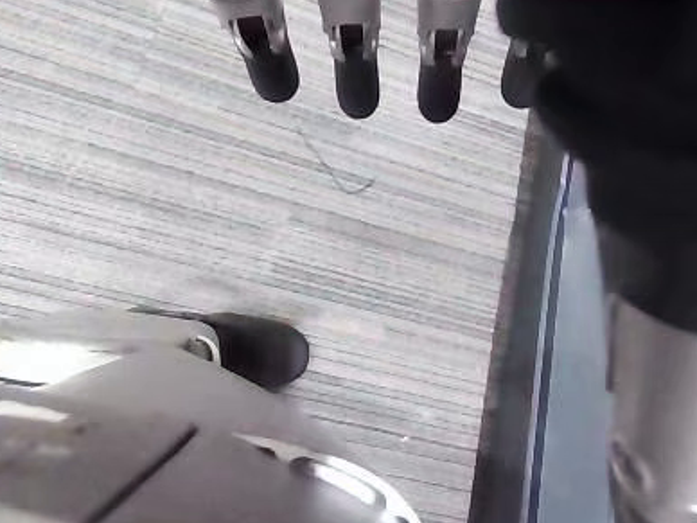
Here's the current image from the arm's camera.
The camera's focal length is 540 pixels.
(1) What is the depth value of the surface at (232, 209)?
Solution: 23.1 in
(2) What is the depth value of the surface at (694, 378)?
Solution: 2.8 in
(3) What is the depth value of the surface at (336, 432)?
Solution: 21.9 in
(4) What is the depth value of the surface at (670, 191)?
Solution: 2.3 in
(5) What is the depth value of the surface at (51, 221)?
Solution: 22.0 in
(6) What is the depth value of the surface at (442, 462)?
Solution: 22.0 in
